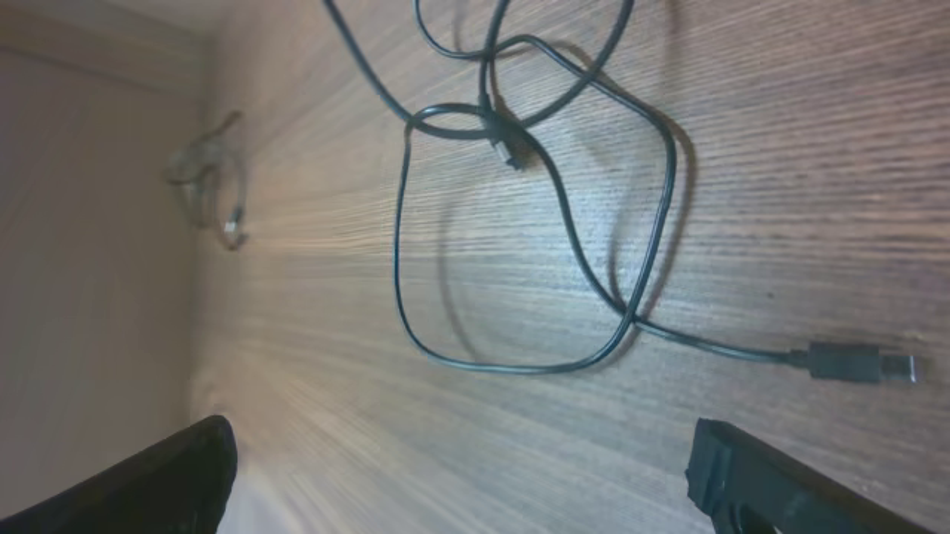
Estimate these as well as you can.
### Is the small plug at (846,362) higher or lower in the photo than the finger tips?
higher

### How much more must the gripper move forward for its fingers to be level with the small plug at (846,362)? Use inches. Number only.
1.8

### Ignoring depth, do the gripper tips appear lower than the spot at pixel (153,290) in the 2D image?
yes

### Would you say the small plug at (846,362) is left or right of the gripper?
right

